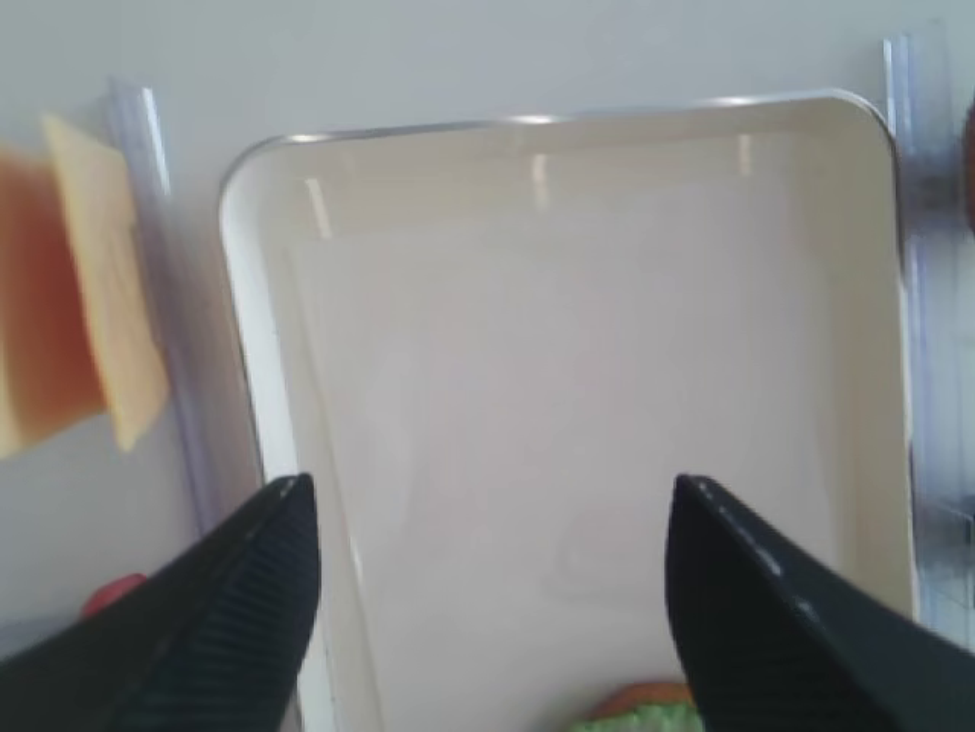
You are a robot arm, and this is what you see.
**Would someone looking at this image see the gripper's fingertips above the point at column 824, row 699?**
yes

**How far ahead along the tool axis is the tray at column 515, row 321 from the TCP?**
about 17.5 cm

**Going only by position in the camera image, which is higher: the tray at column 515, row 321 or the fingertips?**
the tray at column 515, row 321

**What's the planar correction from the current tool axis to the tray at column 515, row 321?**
1.1 cm to the right, 3.3 cm down

